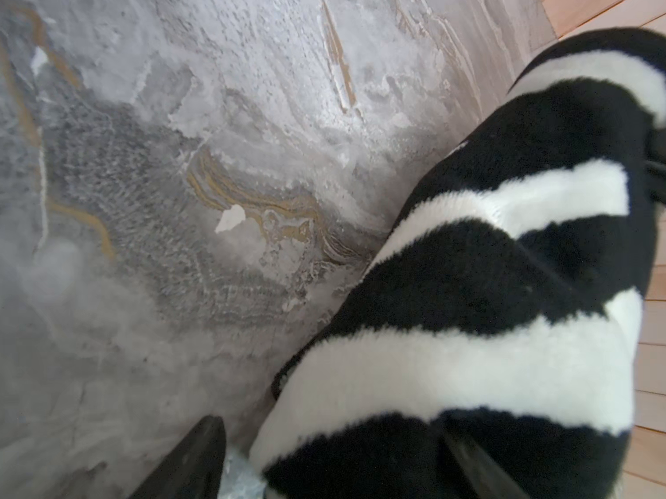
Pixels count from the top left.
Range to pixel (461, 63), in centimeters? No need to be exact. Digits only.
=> 21
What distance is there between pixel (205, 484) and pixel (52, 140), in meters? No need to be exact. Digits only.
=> 0.10
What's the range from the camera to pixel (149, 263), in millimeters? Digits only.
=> 88
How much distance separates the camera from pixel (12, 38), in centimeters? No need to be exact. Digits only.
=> 7
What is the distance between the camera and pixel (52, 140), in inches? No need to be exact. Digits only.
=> 3
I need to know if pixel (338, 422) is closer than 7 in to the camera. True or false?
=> True
